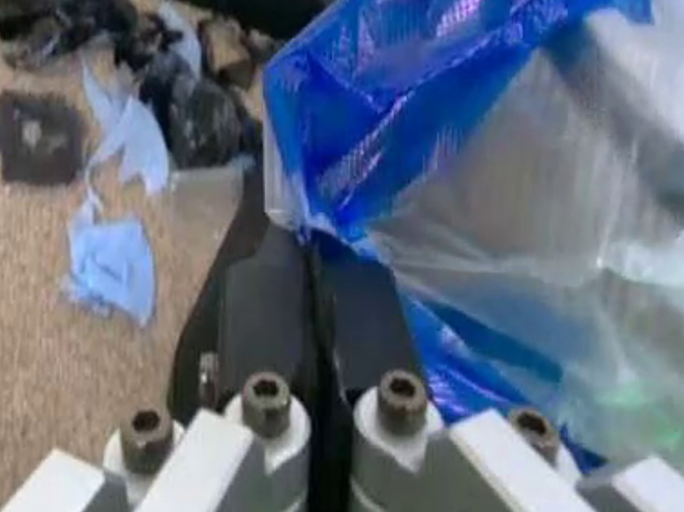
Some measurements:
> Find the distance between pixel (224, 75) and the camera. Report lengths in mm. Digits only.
481
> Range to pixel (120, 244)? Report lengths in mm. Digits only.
358
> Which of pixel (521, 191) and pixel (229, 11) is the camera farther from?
pixel (229, 11)
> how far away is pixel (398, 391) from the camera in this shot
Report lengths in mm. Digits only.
89
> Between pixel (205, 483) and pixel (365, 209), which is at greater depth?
pixel (365, 209)
